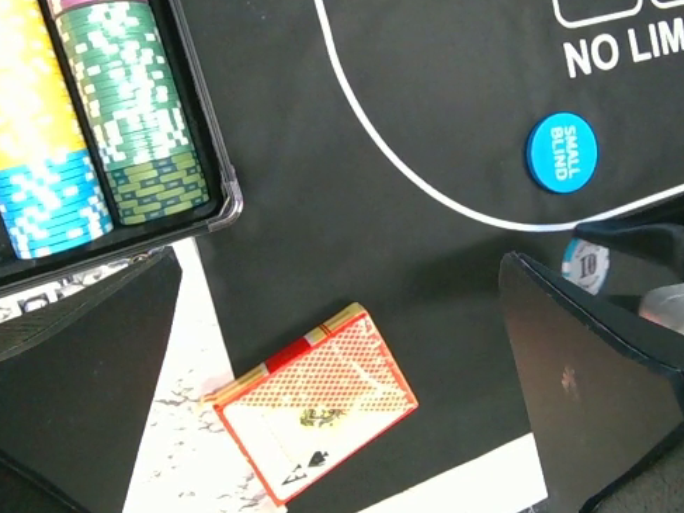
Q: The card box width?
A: 0.091 m
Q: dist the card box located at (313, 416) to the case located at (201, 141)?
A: 0.152 m
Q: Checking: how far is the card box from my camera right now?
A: 0.286 m
